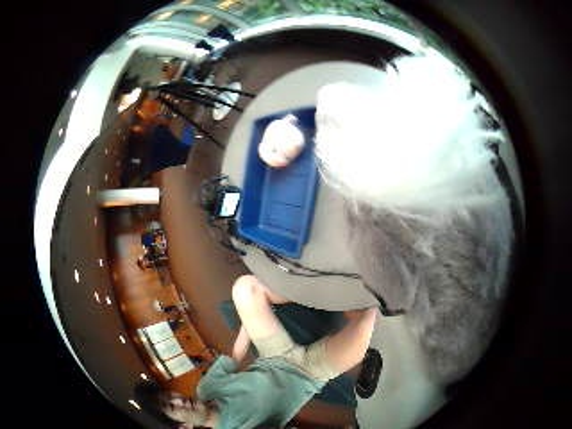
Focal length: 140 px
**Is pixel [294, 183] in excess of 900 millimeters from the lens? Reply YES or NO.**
NO

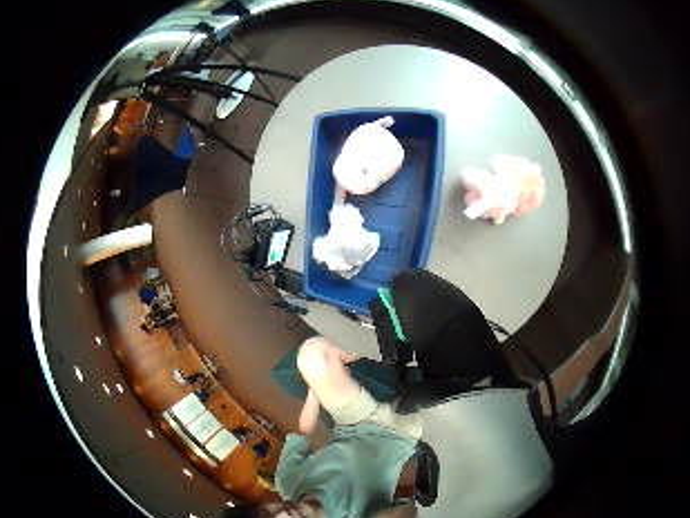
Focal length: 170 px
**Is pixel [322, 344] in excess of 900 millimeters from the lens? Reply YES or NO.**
NO

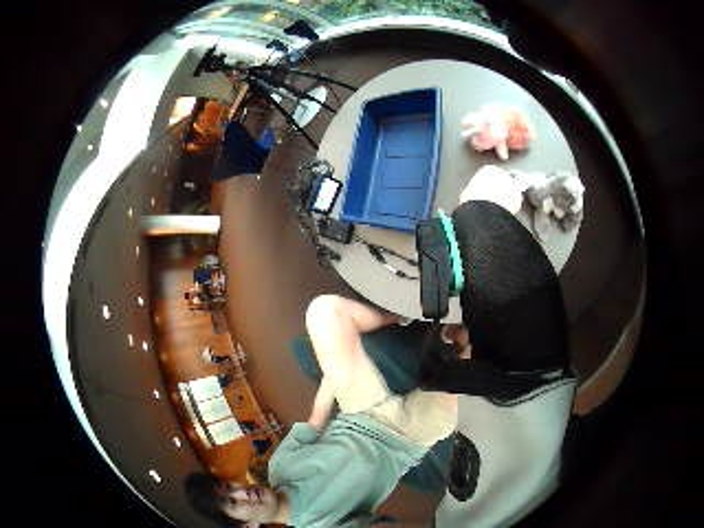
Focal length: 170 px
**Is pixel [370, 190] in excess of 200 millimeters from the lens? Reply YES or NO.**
YES

